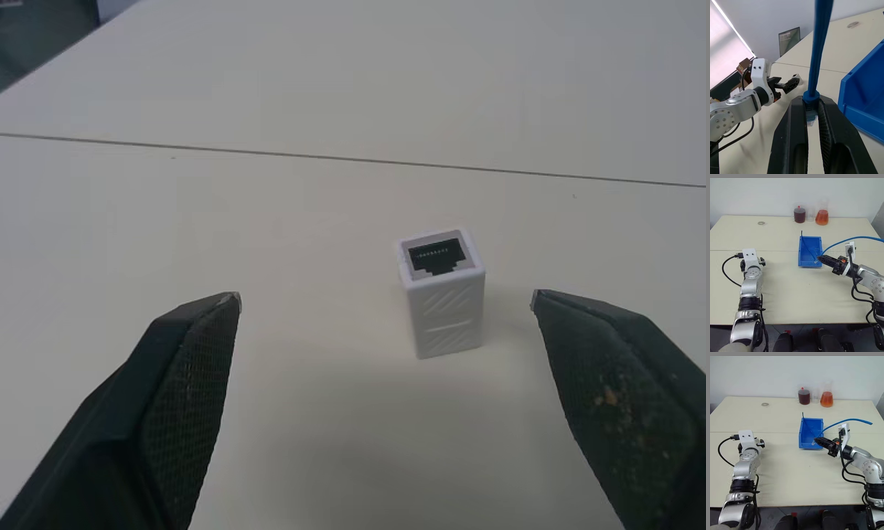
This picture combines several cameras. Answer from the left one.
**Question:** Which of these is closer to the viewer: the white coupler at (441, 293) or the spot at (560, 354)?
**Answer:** the spot at (560, 354)

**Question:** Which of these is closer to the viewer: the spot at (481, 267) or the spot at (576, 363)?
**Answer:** the spot at (576, 363)

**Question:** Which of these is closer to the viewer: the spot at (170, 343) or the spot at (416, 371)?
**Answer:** the spot at (170, 343)

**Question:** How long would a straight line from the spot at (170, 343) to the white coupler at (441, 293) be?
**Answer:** 7.5 cm

